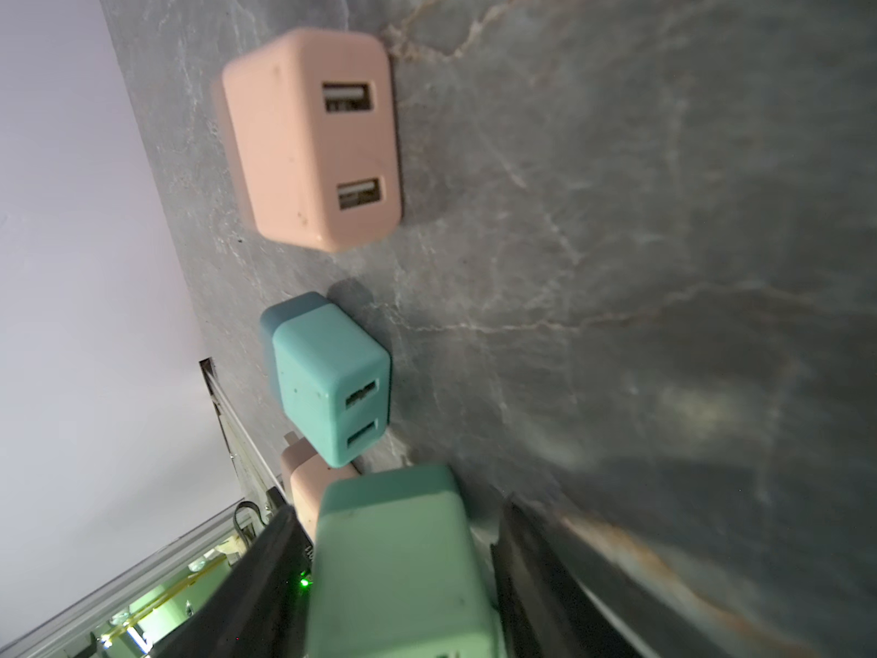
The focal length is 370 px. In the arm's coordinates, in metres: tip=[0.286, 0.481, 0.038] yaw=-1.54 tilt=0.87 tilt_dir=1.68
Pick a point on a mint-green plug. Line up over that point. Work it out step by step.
Mint-green plug: at (396, 563)
Going straight down, the gripper lands at: (395, 532)
Error right in the image ≈ 0.007 m
Error up in the image ≈ 0.003 m
Image right, in the arm's axes = (cos(yaw), sin(yaw)) = (cos(-1.54), sin(-1.54)) = (0.031, -1.000)
Image up, in the arm's axes = (-sin(yaw), cos(yaw)) = (1.000, 0.031)
Move = error right * image right + error up * image up = 0.007 * (0.031, -1.000) + 0.003 * (1.000, 0.031) = (0.003, -0.007) m
Goal = tip + move = (0.286, 0.481) + (0.003, -0.007) = (0.289, 0.474) m
Length of the move = sqrt(0.003^2 + (-0.007)^2) = 0.008 m
Lined up before moving (within 0.02 m)? 0.008 < 0.02, so yes
